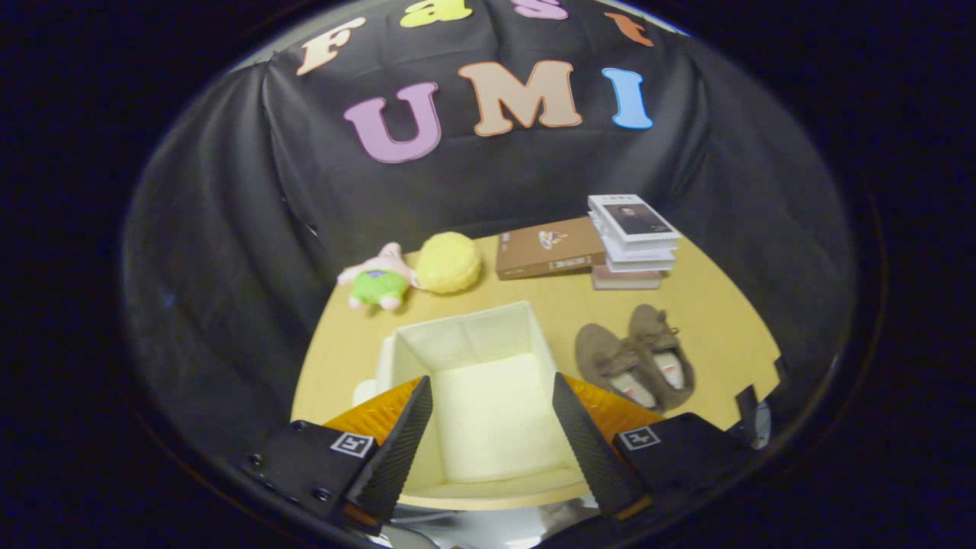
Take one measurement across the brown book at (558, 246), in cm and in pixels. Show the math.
Real size ≈ 26.5 cm
Edges: (497, 258), (600, 239)
Size in the image = sqrt((600 - 497)^2 + (258 - 239)^2) = 105 px
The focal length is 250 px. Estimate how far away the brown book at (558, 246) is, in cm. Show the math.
Depth = focal length * real size / size in the image = 250 * 26.5 / 105 = 63.1 cm
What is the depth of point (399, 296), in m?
0.577
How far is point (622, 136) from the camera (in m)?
0.662
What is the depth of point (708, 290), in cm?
46.0
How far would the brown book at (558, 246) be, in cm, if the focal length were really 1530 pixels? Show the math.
Depth = focal length * real size / size in the image = 1530 * 26.5 / 105 = 386.1 cm
